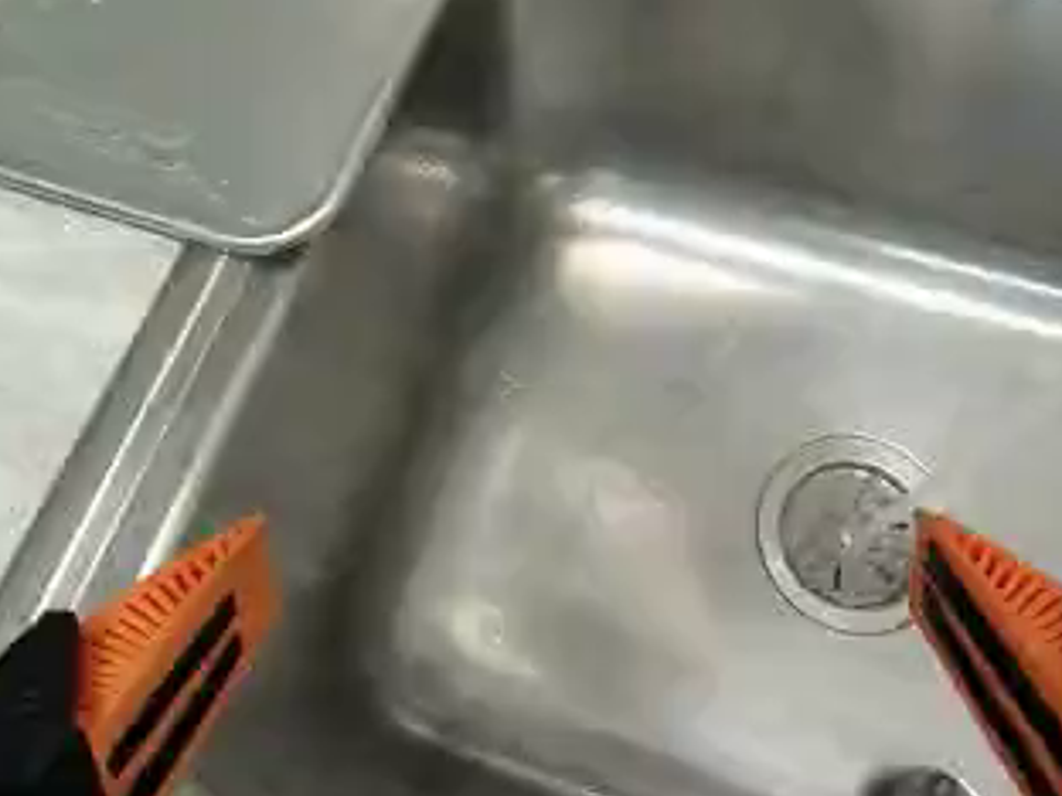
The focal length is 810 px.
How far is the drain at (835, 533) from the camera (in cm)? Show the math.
Actual size ≈ 11.0 cm
Endpoints: (825, 624), (847, 435)
Apparent size = √((847 - 825)² + (624 - 435)²) = 190 px
Distance from the camera = focal length × actual size / apparent size = 810 × 11.0 / 190 = 46.9 cm
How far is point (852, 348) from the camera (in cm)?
49.8
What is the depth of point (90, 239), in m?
0.311
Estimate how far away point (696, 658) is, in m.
0.454
